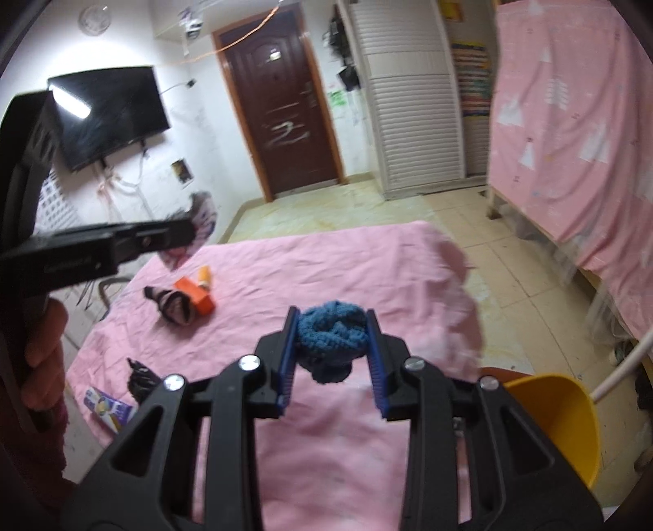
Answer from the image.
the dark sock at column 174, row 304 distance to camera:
26.8 centimeters
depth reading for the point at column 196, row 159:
186.4 centimeters
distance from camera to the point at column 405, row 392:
6.9 centimeters
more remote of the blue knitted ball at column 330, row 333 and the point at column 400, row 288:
the point at column 400, row 288
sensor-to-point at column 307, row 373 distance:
19.7 centimeters
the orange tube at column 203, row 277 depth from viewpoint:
34.3 centimeters
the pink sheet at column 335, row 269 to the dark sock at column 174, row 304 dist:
21.0 centimeters
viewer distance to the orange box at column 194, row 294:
29.5 centimeters
